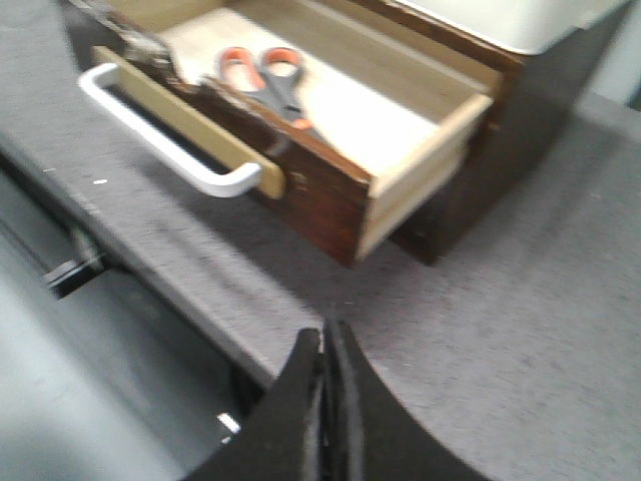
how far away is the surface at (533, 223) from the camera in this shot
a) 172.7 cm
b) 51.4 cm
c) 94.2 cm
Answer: b
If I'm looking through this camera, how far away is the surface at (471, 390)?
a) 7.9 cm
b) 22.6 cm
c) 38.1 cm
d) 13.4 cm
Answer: c
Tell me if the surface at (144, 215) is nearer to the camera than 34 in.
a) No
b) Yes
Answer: b
